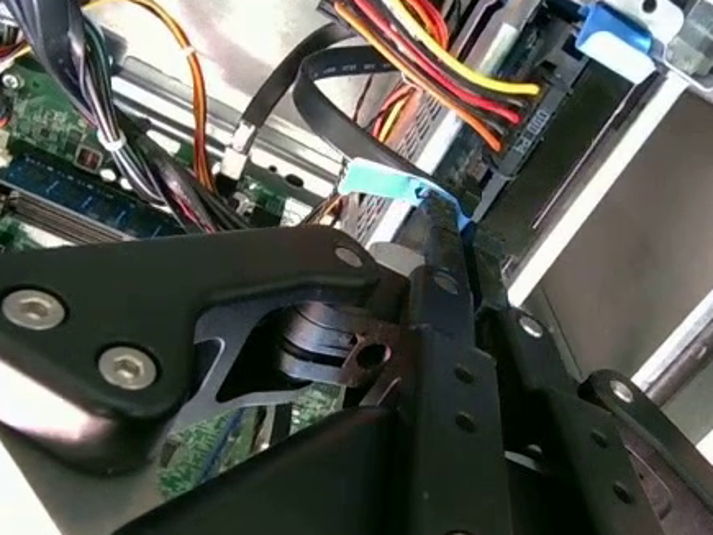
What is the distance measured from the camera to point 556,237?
0.166 metres

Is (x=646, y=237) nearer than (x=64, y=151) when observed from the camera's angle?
Yes

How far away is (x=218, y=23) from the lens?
0.953 ft

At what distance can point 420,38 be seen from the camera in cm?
14.8

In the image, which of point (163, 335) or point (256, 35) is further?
point (256, 35)

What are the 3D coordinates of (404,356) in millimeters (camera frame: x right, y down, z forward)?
(7, 14, 98)

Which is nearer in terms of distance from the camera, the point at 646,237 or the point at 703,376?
the point at 703,376

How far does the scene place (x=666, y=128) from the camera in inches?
9.75

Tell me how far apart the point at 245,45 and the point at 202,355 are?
0.758 ft

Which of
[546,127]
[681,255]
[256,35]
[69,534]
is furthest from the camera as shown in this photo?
[256,35]

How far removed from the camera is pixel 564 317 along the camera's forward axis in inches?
10.32

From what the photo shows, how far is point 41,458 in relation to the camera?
0.070m

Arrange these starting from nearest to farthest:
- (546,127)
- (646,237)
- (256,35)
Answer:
(546,127)
(646,237)
(256,35)

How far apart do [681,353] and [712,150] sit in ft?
0.281

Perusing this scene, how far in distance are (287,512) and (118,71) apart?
0.273m

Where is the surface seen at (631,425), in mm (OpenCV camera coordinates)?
(46, 26, 104)

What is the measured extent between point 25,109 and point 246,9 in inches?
4.17

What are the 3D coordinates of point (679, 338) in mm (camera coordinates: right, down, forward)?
(85, 19, 165)

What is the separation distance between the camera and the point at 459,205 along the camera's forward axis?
16.1 cm

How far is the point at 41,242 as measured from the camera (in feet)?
1.068

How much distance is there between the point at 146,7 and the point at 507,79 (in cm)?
17.6

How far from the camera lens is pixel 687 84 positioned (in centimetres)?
14.6
